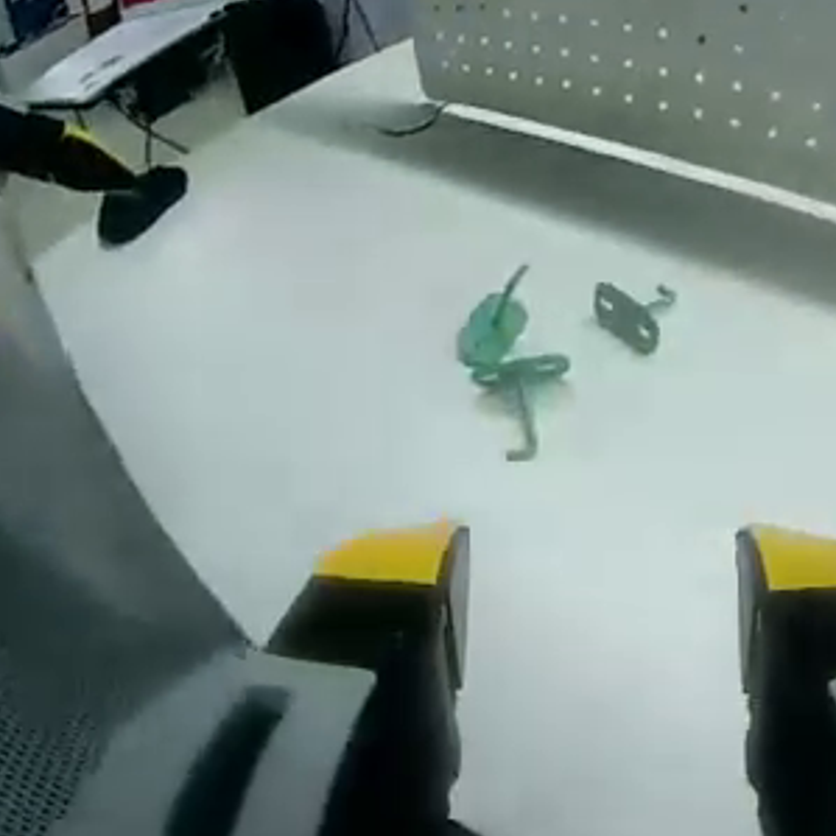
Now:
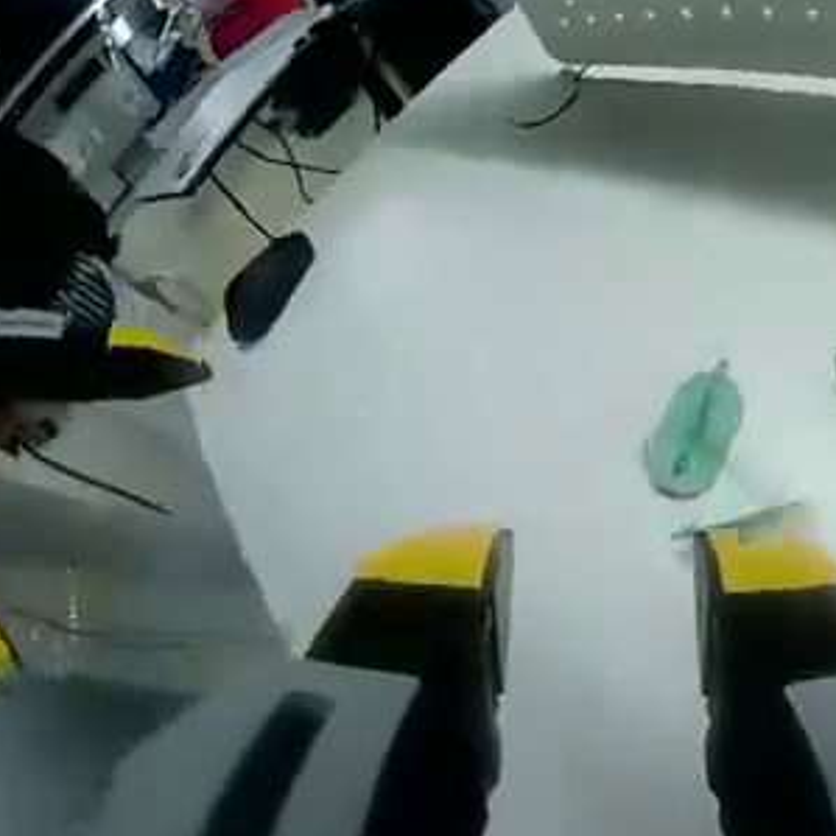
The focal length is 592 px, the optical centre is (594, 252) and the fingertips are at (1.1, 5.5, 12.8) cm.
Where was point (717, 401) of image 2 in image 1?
[508, 310]
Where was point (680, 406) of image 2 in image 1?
[482, 311]
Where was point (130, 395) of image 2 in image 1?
[67, 182]
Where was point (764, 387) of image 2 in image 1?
[543, 307]
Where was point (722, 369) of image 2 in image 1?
[511, 290]
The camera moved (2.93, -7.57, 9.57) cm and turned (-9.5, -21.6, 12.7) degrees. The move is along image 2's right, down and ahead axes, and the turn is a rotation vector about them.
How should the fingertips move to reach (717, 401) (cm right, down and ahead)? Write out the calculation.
Match in image 1: (508, 310)
Lens distortion: small
With the camera's turn undone = (508, 310) rotated by (9.5, 21.6, -12.7) degrees = (737, 204)
Shift in y = 204 - 401 = -197 px
Pixels from centre = 204 - 252 = -48 px
Depth = (focal length · move down - pixels from centre · move ahead) / shift = (592 · (-7.57) - (-48) · 9.57) / (-197) = (-4481.44 - (-459.36)) / (-197) = -4022.08 / (-197) = 20.4 cm
Right of the camera ≈ 4.4 cm
Down from the camera ≈ 5.3 cm
Offset = (right, down, depth) - fingertips = (4.4, 5.3, 20.4) - (1.1, 5.5, 12.8) = (3.3, -0.2, 7.6) cm
Between the fingers? no
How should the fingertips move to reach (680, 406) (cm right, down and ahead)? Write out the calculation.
Match in image 1: (482, 311)
Lens distortion: small
With the camera's turn undone = (482, 311) rotated by (9.5, 21.6, -12.7) degrees = (711, 210)
Shift in y = 210 - 406 = -196 px
Pixels from centre = 210 - 252 = -42 px
Depth = (focal length · move down - pixels from centre · move ahead) / shift = (592 · (-7.57) - (-42) · 9.57) / (-196) = (-4481.44 - (-401.94)) / (-196) = -4079.5 / (-196) = 20.8 cm
Right of the camera ≈ 3.1 cm
Down from the camera ≈ 5.6 cm
Offset = (right, down, depth) - fingertips = (3.1, 5.6, 20.8) - (1.1, 5.5, 12.8) = (2.0, 0.1, 8.0) cm
Between the fingers? no
